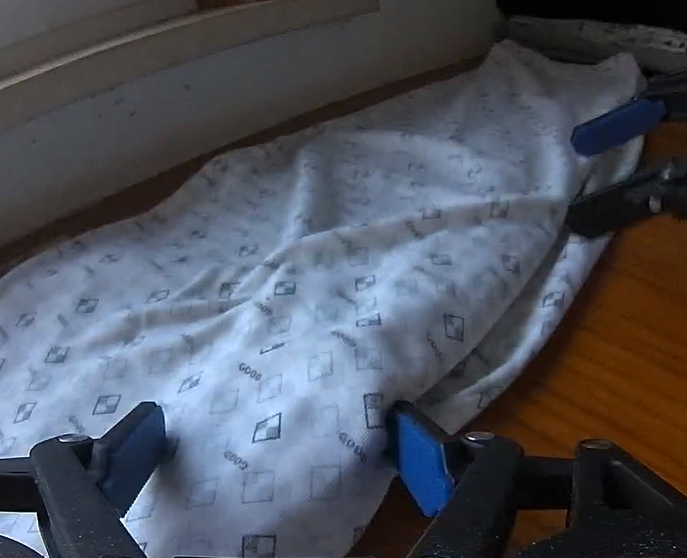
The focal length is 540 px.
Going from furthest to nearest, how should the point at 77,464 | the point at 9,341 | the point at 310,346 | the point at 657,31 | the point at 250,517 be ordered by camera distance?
the point at 657,31 → the point at 9,341 → the point at 310,346 → the point at 250,517 → the point at 77,464

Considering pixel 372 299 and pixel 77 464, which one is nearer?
pixel 77 464

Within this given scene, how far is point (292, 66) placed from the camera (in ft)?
1.50

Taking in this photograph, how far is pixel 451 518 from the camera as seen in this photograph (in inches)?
2.94

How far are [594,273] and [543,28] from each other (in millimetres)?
540

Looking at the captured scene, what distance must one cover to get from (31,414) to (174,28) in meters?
0.28

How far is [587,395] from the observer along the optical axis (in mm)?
170

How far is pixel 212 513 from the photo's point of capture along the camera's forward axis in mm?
126

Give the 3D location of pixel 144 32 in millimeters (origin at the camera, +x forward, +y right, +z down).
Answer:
(368, -150, -193)

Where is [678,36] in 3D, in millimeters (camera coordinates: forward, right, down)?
(492, 398, -275)

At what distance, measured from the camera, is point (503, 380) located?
0.18 metres

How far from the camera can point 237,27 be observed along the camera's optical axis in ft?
1.22

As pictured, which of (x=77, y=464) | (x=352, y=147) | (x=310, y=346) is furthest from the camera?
(x=352, y=147)

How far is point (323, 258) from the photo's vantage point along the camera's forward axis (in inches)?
9.02

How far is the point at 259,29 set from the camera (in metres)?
0.39

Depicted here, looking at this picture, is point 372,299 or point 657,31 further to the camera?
point 657,31

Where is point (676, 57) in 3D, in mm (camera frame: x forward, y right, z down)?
(491, 387, -245)

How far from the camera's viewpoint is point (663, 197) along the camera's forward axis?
0.19 meters

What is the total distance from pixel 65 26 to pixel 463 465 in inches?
18.75

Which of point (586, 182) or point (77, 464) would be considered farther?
point (586, 182)

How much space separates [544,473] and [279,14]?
1.312ft

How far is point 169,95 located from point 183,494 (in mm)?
338

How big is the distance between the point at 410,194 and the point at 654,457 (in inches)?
7.48
